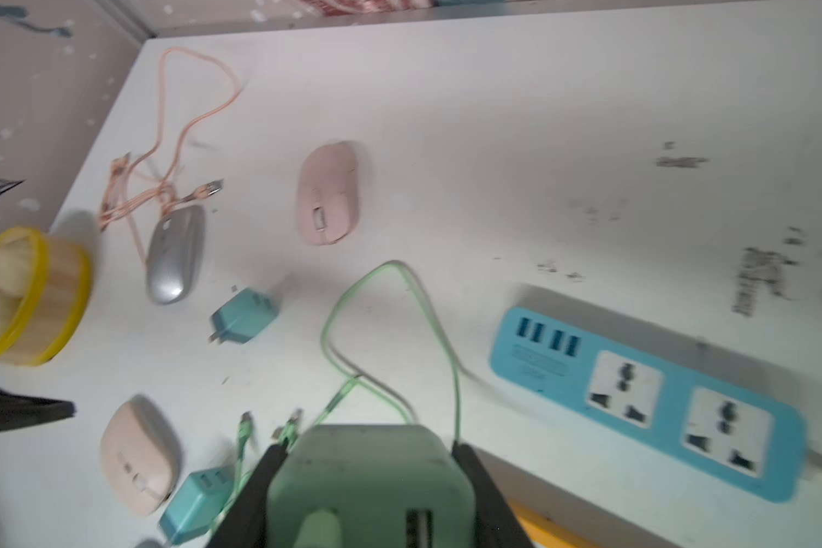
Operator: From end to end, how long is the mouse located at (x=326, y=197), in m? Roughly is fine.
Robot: 0.10 meters
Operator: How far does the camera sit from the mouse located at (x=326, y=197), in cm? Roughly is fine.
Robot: 35 centimeters
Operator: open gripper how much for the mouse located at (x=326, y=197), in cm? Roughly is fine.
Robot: 6 centimeters
